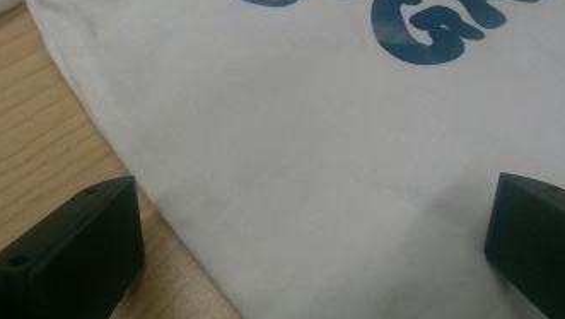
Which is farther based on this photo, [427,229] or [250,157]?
[250,157]

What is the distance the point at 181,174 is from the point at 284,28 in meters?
0.066

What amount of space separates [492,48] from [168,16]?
0.120 m

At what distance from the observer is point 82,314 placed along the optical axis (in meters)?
0.064

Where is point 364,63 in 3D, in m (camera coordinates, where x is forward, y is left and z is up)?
(0.128, -0.028, 0.033)

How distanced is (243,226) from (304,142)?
0.107 feet

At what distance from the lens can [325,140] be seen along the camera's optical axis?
0.383 ft

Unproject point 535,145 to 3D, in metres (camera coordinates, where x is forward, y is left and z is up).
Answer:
(0.105, -0.071, 0.004)

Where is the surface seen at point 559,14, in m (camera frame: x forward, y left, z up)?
(0.144, -0.106, 0.056)

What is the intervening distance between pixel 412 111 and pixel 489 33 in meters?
0.058

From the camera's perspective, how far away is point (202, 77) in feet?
0.409

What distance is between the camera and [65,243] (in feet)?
0.199

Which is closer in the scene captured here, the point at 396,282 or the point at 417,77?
the point at 396,282

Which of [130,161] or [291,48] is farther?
[291,48]

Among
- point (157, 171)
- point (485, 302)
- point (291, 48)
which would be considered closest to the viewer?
point (485, 302)

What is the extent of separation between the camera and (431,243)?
0.090 meters

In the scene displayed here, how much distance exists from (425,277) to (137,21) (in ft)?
0.419

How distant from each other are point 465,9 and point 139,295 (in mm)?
151

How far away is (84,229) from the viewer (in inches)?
2.58

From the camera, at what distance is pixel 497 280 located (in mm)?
87

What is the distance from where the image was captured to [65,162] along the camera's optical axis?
0.357 feet

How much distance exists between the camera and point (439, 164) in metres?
0.100

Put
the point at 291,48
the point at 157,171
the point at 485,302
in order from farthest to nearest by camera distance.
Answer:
1. the point at 291,48
2. the point at 157,171
3. the point at 485,302
